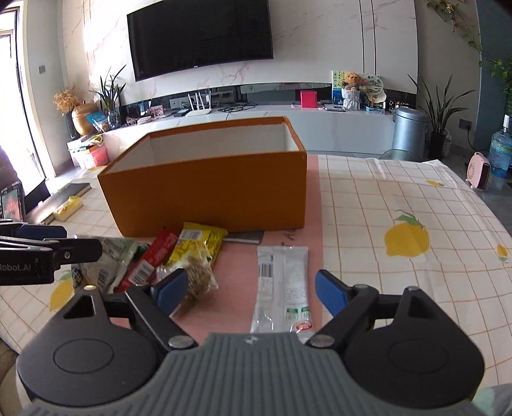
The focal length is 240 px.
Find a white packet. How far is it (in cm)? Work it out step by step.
Pixel: (282, 285)
Edge pixels: (257, 289), (307, 289)
Span in the image = 307 − 257 = 50 px
True span ≈ 5.3 cm
Distance from the camera = focal length × true span / span in the image = 240 × 5.3 / 50 = 25.4 cm
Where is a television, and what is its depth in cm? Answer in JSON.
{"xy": [202, 35], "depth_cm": 137.2}
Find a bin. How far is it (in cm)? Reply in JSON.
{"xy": [410, 131], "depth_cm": 122.1}
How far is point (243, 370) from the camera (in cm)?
4.5
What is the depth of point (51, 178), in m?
1.926
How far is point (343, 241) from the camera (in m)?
0.306
